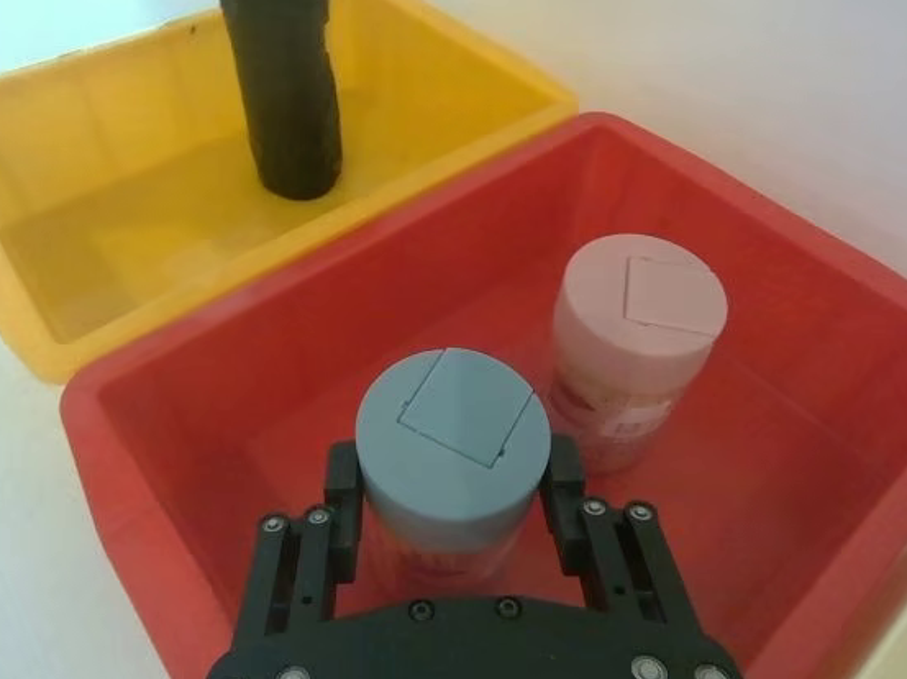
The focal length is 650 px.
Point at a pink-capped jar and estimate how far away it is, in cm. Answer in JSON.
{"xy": [633, 345], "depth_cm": 16.5}
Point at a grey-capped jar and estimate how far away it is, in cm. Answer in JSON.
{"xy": [448, 450], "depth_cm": 14.7}
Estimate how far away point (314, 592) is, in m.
0.13
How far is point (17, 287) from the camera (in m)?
0.21
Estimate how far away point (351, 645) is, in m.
0.10
